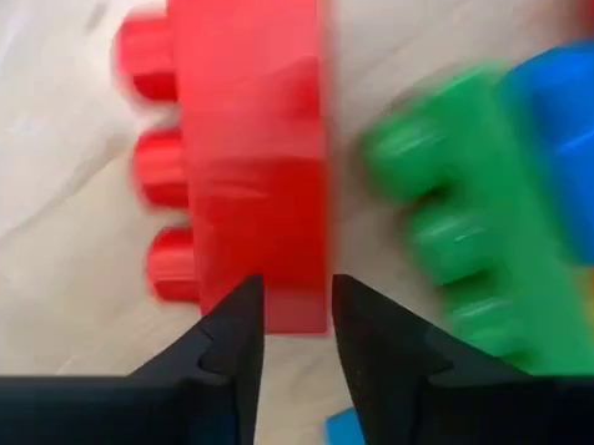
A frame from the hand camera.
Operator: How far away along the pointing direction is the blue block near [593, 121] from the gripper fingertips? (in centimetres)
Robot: 2.0 centimetres.
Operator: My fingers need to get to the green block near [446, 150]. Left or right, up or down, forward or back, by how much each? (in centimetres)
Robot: Right 4.4 centimetres, then up 3.6 centimetres, then forward 2.0 centimetres.
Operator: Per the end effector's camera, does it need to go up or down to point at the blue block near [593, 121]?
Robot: Up.
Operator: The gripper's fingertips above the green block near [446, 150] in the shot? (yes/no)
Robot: No.
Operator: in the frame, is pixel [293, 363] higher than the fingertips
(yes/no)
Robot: No.
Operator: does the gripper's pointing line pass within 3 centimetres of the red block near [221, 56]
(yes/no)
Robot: No.
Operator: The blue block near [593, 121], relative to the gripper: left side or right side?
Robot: Right.
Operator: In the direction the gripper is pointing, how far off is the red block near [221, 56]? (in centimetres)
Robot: 1.0 centimetres.
